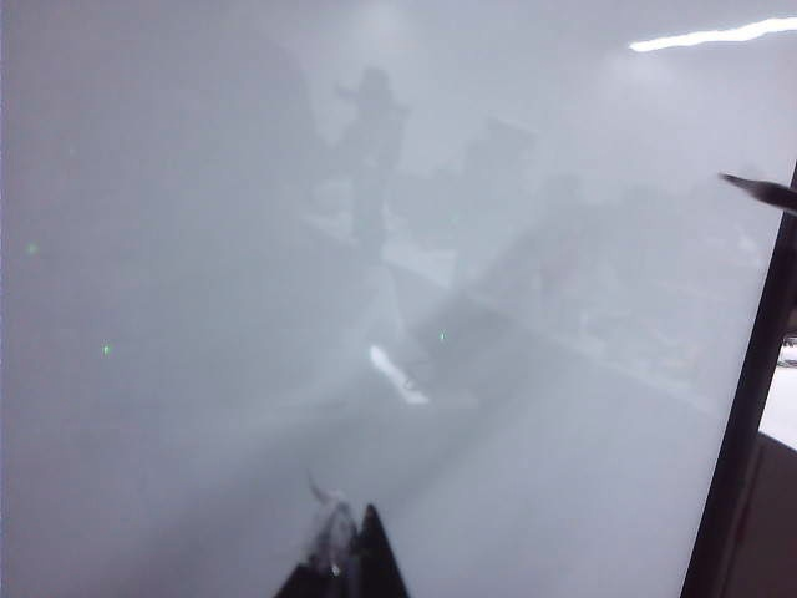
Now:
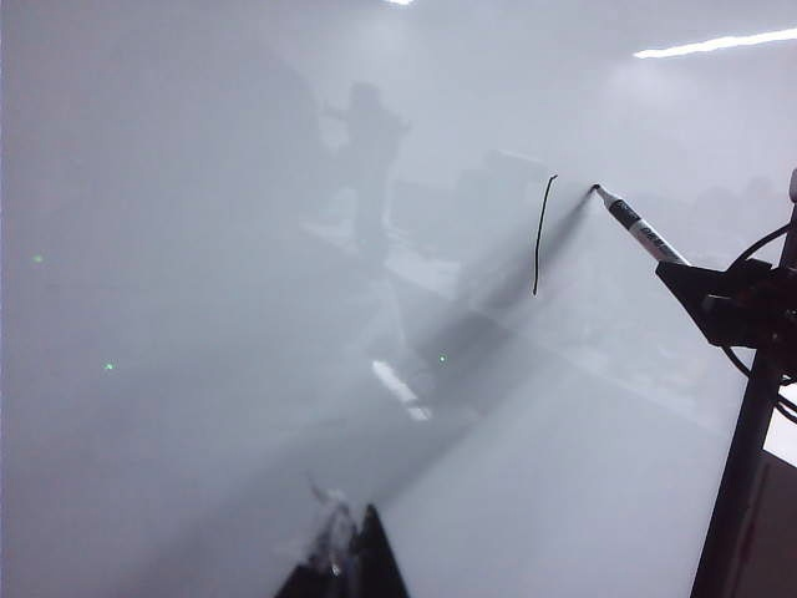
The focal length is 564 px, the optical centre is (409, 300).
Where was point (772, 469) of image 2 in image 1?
[767, 449]
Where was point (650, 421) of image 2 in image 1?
[648, 405]
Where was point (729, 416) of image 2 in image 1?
[725, 398]
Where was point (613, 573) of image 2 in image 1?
[614, 555]
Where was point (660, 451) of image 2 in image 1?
[658, 434]
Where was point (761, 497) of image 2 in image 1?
[757, 478]
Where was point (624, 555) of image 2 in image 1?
[625, 537]
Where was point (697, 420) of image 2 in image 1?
[694, 403]
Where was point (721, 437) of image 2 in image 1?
[718, 419]
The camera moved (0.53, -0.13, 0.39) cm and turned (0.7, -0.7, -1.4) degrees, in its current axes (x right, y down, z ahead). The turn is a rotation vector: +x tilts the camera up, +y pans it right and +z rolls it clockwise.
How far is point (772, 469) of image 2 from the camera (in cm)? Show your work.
Match in image 1: (767, 449)
Lens distortion: small
Without the rotation = (767, 449) rotated by (-0.7, 0.7, 1.4) degrees = (774, 467)
Disparity in x = 774 - 772 = 2 px, too small to triangulate
Estimated depth ≈ 145.5 cm
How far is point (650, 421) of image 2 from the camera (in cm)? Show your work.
Match in image 1: (648, 405)
Lens distortion: small
Without the rotation = (648, 405) rotated by (-0.7, 0.7, 1.4) degrees = (654, 419)
Disparity in x = 654 - 650 = 4 px, too small to triangulate
Estimated depth ≈ 58.0 cm
